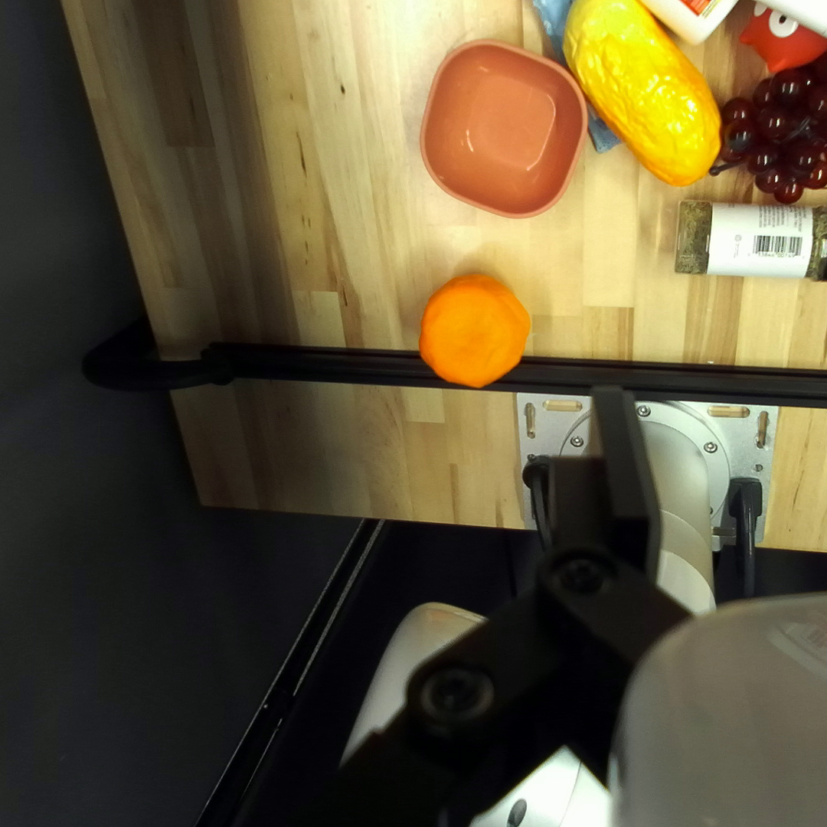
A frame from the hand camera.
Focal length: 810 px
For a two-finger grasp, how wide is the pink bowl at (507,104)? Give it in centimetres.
~9.6 cm
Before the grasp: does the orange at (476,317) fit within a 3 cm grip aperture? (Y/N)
N
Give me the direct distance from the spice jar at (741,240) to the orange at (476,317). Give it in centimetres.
~16.8 cm
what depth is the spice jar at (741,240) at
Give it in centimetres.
~47.3 cm
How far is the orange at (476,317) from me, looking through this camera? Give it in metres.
~0.517 m
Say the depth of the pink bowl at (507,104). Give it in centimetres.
~48.9 cm
